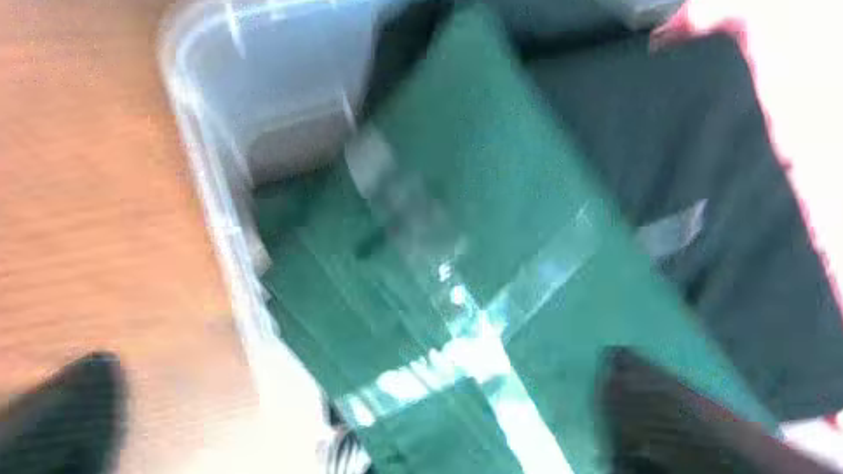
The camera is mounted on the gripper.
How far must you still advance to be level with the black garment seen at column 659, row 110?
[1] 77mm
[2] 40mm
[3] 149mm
3
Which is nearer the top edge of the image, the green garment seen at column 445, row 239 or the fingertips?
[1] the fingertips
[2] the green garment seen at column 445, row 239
2
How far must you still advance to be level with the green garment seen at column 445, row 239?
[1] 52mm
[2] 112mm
2
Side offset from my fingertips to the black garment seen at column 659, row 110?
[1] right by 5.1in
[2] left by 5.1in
1
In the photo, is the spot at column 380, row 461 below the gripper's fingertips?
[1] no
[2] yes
2
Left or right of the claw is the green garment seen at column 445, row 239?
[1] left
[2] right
2
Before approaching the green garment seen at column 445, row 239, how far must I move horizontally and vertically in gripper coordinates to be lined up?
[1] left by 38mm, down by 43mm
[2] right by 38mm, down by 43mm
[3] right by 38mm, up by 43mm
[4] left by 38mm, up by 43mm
2
